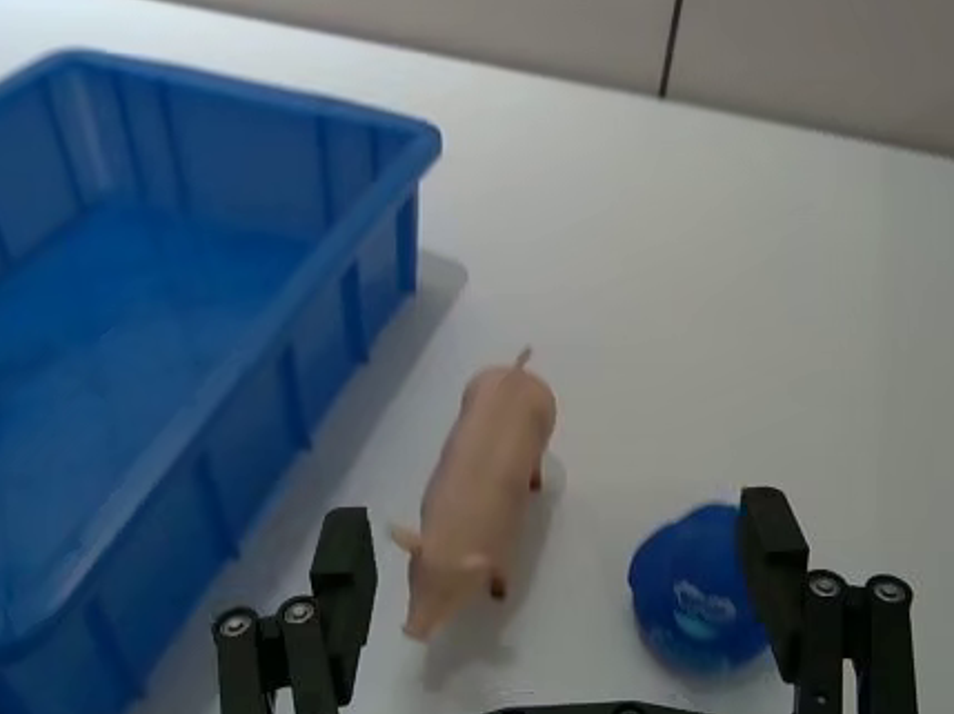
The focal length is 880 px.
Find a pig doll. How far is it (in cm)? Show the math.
Pixel: (485, 474)
Opposite edges: (424, 639), (511, 366)
Span in pixels = sqrt((511 - 424)^2 + (639 - 366)^2) = 287 px
True span: about 8.6 cm
Depth = focal length * true span / span in pixels = 880 * 8.6 / 287 = 26.4 cm
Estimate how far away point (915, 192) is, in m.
0.47
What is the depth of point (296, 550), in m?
0.28
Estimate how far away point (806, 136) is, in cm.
51.0
